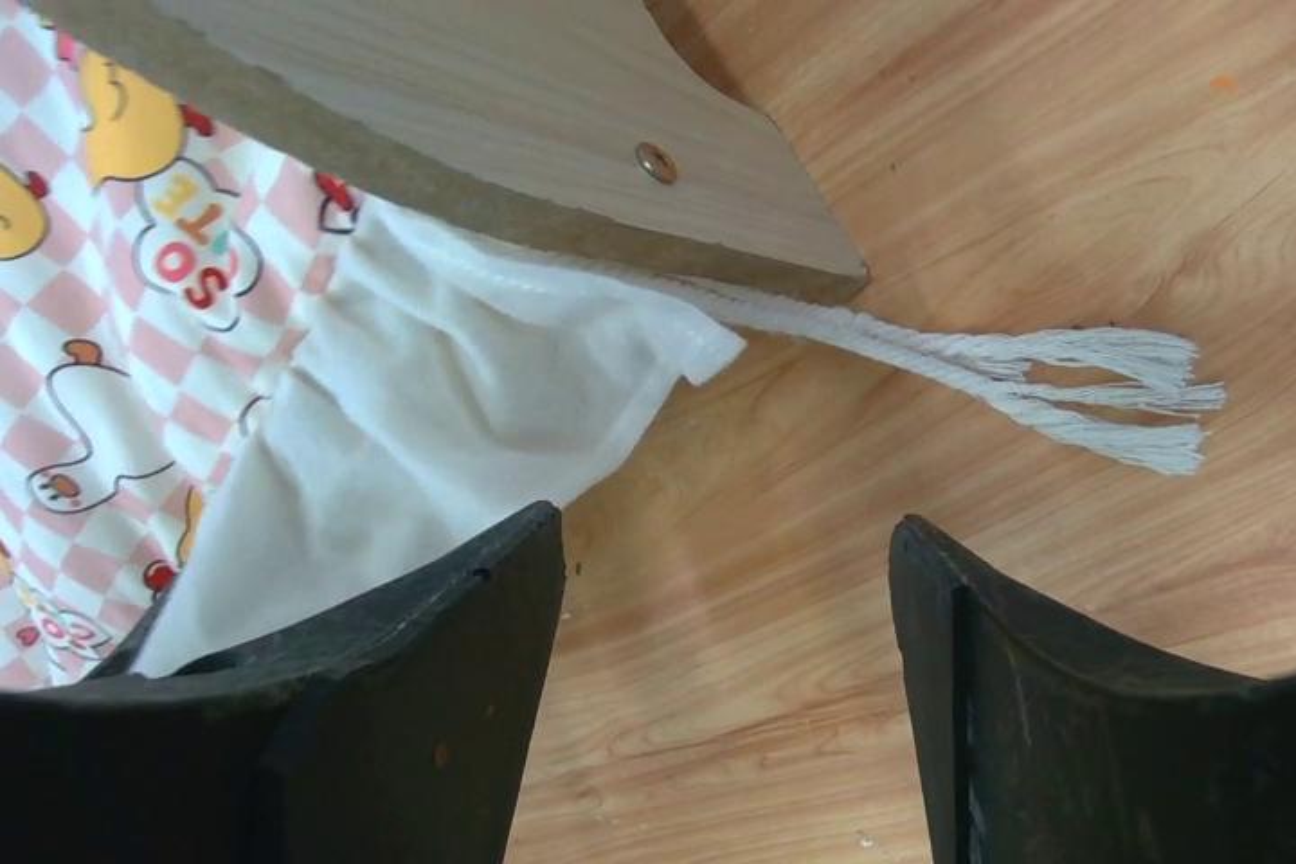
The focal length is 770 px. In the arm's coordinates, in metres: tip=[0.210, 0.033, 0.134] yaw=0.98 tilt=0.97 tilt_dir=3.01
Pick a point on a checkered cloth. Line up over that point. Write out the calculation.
Checkered cloth: pixel (171, 233)
Spot straight below the gripper: (948, 468)
Gap right in the image ≈ -0.146 m
Gap up in the image ≈ 0.067 m
Image right, in the arm's axes = (cos(yaw), sin(yaw)) = (cos(0.98), sin(0.98)) = (0.557, 0.830)
Image up, in the arm's axes = (-sin(yaw), cos(yaw)) = (-0.830, 0.557)
Move = gap right × image right + gap up × image up = -0.146 × (0.557, 0.830) + 0.067 × (-0.830, 0.557) = (-0.137, -0.084) m
Target = tip + move = (0.210, 0.033) + (-0.137, -0.084) = (0.073, -0.051) m
Distance to move = √((-0.137)² + (-0.084)²) = 0.161 m
Lined up before moving (within 0.02 m)? 0.161 ≥ 0.02, so no
